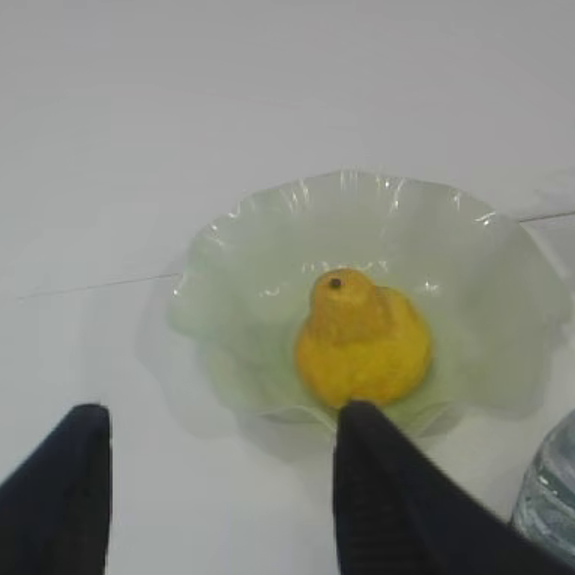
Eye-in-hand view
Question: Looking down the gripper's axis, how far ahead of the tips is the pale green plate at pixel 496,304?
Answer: 0.299 meters

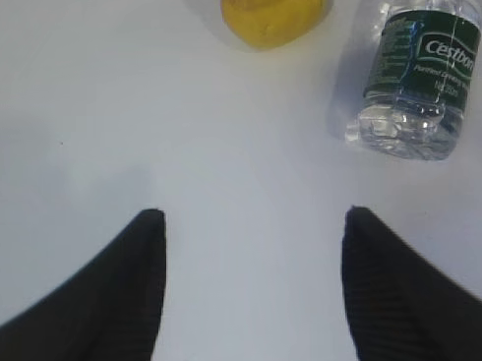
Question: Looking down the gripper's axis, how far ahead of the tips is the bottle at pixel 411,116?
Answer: 0.169 meters

